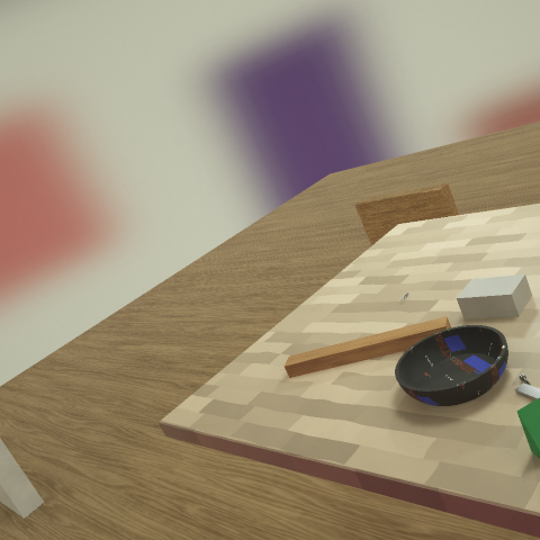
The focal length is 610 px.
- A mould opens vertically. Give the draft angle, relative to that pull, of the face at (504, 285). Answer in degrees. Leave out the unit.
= 90
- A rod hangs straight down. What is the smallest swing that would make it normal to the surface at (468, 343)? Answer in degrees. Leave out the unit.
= 59
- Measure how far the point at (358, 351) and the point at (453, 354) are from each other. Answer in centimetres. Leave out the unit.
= 14.5
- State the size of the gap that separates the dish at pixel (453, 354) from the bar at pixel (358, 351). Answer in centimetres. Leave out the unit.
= 3.2
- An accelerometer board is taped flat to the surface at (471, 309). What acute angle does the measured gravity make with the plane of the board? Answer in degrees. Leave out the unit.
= 0
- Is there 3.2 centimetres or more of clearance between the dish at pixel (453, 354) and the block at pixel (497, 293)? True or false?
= true
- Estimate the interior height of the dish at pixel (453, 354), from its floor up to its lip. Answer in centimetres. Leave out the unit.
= 3.0
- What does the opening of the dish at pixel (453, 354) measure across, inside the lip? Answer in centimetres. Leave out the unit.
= 12.6
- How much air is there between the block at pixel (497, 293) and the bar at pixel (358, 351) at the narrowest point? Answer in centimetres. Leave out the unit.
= 2.7
